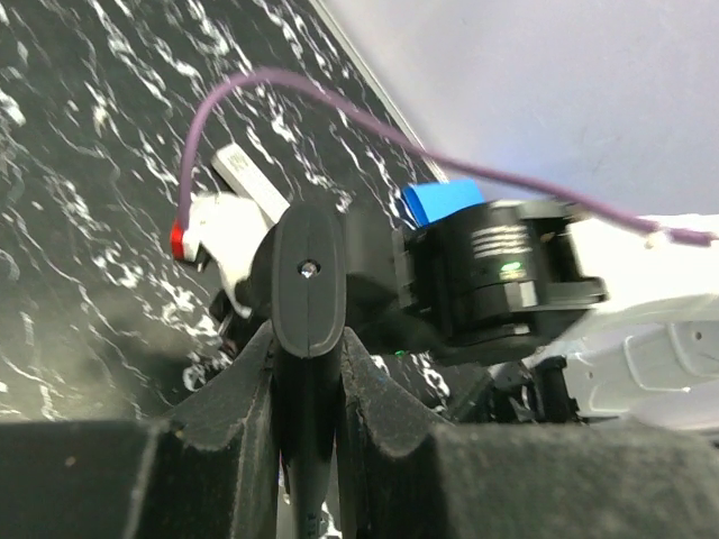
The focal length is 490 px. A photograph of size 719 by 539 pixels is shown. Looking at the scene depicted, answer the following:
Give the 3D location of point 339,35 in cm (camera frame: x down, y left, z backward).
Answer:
(-39.6, 3.4, -82.2)

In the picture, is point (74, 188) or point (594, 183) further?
point (594, 183)

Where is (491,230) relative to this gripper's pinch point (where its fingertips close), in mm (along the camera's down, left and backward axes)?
(-40, -85, -116)

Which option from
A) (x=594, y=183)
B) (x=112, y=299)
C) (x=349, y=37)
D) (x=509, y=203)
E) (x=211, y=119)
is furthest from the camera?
(x=349, y=37)

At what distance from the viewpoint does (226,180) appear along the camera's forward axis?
543 mm

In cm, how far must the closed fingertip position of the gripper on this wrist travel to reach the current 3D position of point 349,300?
10.5

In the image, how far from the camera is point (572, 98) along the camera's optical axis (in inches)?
28.13

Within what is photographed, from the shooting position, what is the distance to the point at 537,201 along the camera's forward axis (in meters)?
0.269

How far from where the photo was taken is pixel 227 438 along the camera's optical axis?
0.066m

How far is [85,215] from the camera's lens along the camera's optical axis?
0.432 metres

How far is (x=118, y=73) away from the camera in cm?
52.0

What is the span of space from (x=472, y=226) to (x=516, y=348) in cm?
6.9

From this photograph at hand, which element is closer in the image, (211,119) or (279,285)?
(279,285)

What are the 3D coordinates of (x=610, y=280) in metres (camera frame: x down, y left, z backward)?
(0.005, -0.126, -0.256)

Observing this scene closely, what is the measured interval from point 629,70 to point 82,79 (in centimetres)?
66.8

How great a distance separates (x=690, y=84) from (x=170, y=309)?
2.194 ft

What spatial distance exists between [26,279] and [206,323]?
0.159 meters

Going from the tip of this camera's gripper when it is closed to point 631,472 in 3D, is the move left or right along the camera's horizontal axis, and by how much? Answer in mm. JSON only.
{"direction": "right", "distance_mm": 34}

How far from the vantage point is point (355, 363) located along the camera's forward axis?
0.110m

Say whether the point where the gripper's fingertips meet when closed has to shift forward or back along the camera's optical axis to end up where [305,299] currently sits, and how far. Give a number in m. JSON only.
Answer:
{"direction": "back", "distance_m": 0.057}

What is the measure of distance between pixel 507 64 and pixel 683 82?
0.225 metres

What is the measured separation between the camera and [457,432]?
1.39 inches

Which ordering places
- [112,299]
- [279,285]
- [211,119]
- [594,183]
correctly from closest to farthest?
[279,285] → [112,299] → [211,119] → [594,183]

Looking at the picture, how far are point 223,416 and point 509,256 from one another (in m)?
0.205

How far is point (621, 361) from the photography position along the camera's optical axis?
1.549 feet

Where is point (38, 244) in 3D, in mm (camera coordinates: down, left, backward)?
(-22, 278, -396)

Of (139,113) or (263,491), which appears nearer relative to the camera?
(263,491)
